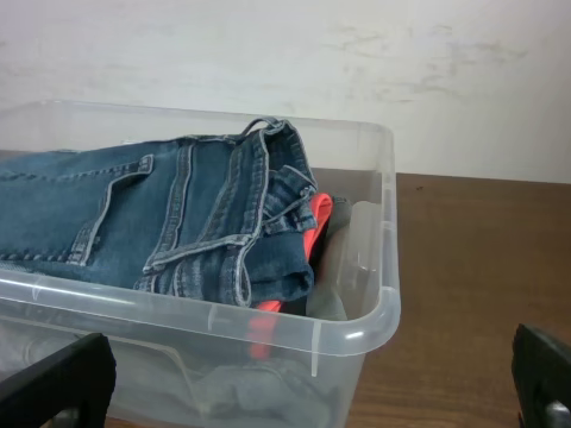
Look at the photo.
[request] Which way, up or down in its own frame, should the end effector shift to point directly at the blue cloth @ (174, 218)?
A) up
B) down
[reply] B
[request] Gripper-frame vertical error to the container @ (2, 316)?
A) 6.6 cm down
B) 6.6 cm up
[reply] A
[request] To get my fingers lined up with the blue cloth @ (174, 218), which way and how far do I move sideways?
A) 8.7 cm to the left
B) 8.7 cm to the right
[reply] A
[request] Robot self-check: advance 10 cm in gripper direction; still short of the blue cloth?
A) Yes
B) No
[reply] A
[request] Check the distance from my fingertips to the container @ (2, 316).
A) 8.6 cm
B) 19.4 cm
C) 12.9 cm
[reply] B
